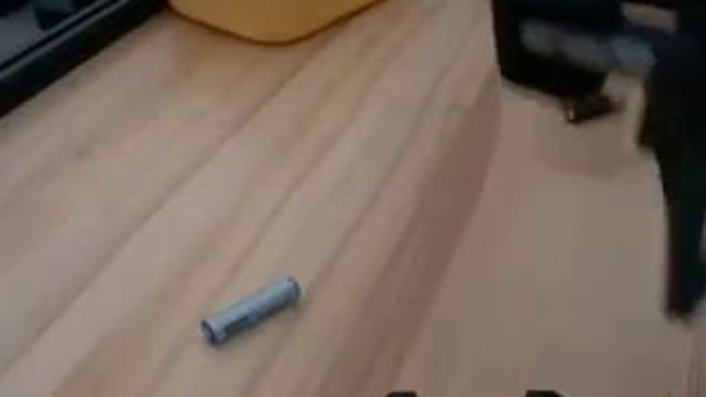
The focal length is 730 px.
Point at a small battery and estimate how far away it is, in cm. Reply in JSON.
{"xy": [240, 316], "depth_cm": 29.6}
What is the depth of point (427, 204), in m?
0.37
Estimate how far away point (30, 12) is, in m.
2.49
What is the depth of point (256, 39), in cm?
49.6
